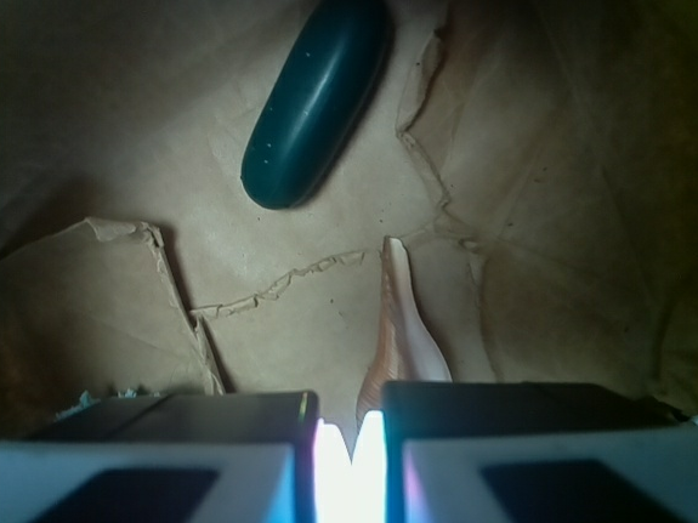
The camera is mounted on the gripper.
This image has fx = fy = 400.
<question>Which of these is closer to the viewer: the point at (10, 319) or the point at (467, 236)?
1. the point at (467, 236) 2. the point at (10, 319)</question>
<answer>1</answer>
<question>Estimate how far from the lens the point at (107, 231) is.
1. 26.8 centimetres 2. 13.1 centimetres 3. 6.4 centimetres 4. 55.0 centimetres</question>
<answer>2</answer>
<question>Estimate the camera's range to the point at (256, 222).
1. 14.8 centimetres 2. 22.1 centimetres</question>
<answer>1</answer>
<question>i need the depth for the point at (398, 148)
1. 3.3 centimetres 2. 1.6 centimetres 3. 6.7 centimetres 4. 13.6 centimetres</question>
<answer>4</answer>
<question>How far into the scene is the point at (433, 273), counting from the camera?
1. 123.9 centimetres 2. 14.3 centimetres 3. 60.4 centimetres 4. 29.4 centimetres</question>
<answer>2</answer>
